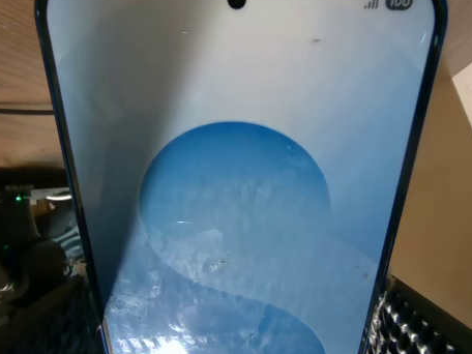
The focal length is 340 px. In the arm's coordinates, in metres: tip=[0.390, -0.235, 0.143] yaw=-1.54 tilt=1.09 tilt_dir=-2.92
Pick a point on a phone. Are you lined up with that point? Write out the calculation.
Phone: pixel (235, 192)
Where the gripper would land if it went straight down: (234, 290)
Gap right in the picture ≈ 0.010 m
Gap up in the picture ≈ 0.025 m
Picture right, in the arm's axes = (cos(yaw), sin(yaw)) = (cos(-1.54), sin(-1.54)) = (0.031, -1.000)
Picture up, in the arm's axes = (-sin(yaw), cos(yaw)) = (1.000, 0.031)
Move = gap right × picture right + gap up × picture up = 0.010 × (0.031, -1.000) + 0.025 × (1.000, 0.031) = (0.025, -0.009) m
Goal = tip + move = (0.390, -0.235) + (0.025, -0.009) = (0.415, -0.244) m
Length of the move = √(0.025² + (-0.009)²) = 0.027 m
Lined up (within 0.02 m)? 0.027 ≥ 0.02, so no
